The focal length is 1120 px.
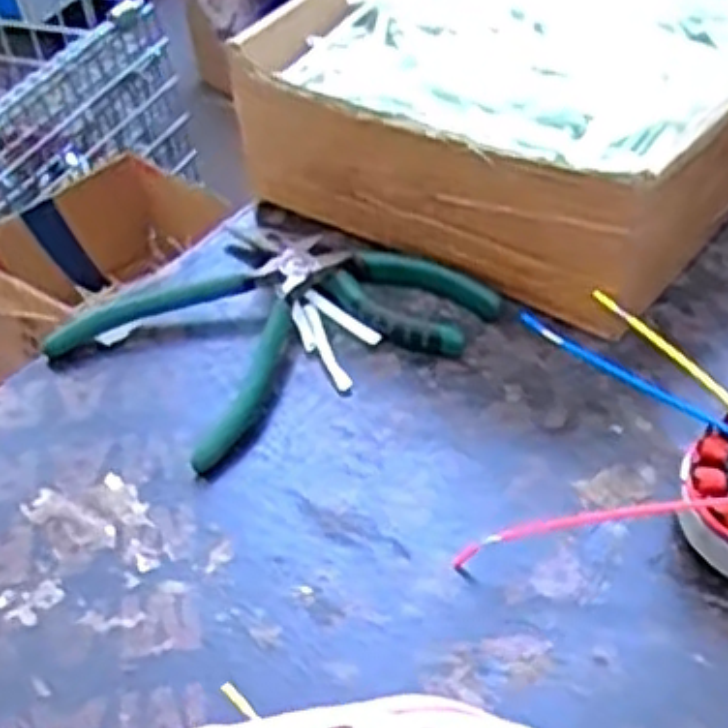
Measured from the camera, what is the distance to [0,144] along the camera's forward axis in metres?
1.20

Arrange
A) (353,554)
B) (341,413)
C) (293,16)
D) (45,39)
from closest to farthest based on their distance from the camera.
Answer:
1. (353,554)
2. (341,413)
3. (293,16)
4. (45,39)

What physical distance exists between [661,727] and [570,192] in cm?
23.3

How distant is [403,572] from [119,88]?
1014mm

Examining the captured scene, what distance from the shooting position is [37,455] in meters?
0.51

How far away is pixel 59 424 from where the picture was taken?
1.697ft

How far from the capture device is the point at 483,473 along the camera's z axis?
47.8 cm

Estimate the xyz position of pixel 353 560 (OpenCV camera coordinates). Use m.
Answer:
(-0.004, 0.080, 0.449)

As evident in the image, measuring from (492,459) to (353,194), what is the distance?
0.539ft

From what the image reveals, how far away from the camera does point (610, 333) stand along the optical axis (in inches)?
21.28

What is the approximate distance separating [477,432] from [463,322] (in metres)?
0.07

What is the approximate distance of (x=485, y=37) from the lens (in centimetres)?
58.6

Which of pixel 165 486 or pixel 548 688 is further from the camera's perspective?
pixel 165 486

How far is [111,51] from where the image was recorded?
1.31 metres

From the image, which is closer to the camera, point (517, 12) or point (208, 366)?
point (208, 366)

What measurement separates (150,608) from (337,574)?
7.5 cm

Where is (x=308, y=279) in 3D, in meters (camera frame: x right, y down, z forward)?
(-0.027, -0.040, 0.559)

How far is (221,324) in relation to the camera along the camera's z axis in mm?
561

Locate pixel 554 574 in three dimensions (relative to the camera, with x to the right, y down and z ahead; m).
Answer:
(0.075, 0.083, 0.436)

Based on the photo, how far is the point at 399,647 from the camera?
0.42 m

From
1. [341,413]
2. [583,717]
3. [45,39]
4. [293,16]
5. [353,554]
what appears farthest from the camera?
[45,39]

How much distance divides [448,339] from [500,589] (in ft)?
0.47

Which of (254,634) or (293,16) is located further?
(293,16)
